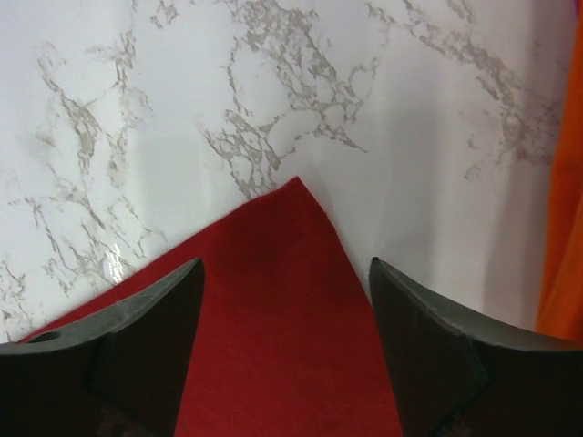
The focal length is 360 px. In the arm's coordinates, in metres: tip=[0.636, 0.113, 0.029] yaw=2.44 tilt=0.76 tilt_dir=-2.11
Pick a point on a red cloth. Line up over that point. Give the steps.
Red cloth: at (288, 363)
Going straight down, the gripper lands at: (288, 263)
Error right in the image ≈ 0.000 m
Error up in the image ≈ -0.048 m
Image right, in the arm's axes = (cos(yaw), sin(yaw)) = (cos(2.44), sin(2.44)) = (-0.764, 0.645)
Image up, in the arm's axes = (-sin(yaw), cos(yaw)) = (-0.645, -0.764)
Move = error right × image right + error up × image up = 0.000 × (-0.764, 0.645) + (-0.048) × (-0.645, -0.764) = (0.031, 0.037) m
New position = tip + move = (0.636, 0.113) + (0.031, 0.037) = (0.667, 0.150) m
Distance to move = √(0.031² + 0.037²) = 0.048 m
Already lined up (within 0.02 m)? 0.048 ≥ 0.02, so no
